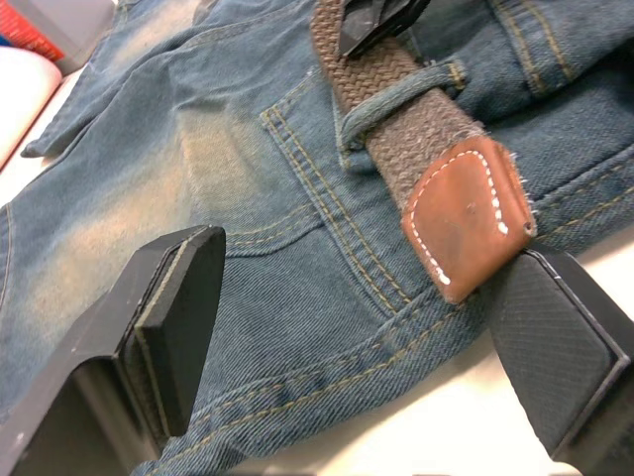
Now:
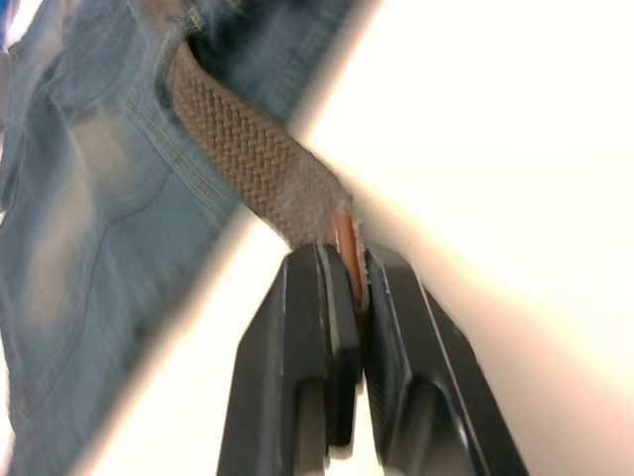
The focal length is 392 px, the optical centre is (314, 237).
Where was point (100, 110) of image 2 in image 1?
[227, 107]
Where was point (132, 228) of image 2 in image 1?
[235, 273]
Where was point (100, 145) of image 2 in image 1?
[211, 144]
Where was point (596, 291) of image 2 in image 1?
out of view
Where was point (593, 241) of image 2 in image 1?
out of view
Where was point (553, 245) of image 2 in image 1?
out of view
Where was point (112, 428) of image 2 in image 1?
out of view
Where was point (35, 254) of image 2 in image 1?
[68, 227]
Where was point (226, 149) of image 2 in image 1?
hidden
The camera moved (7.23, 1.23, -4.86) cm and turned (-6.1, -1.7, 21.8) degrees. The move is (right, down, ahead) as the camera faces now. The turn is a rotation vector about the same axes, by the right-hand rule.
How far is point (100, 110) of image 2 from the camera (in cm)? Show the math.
Same point in image 1: (227, 107)
Lens distortion: small
Corrected for the turn = (227, 107) rotated by (6.1, 1.7, -21.8) degrees = (185, 103)
Shift in x = 185 - 100 = 85 px
Pixels from centre = 185 - 314 = -129 px
Depth = (focal length * move right - pixels from centre * move ahead) / shift = (392 * 7.23 - (-129) * (-4.86)) / 85 = (2834.16 - 626.94) / 85 = 2207.22 / 85 = 26.0 cm
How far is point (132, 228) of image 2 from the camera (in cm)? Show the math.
Same point in image 1: (235, 273)
Lens distortion: small
Corrected for the turn = (235, 273) rotated by (6.1, 1.7, -21.8) degrees = (258, 256)
Shift in x = 258 - 132 = 126 px
Pixels from centre = 258 - 314 = -56 px
Depth = (focal length * move right - pixels from centre * move ahead) / shift = (392 * 7.23 - (-56) * (-4.86)) / 126 = (2834.16 - 272.16) / 126 = 2562 / 126 = 20.3 cm
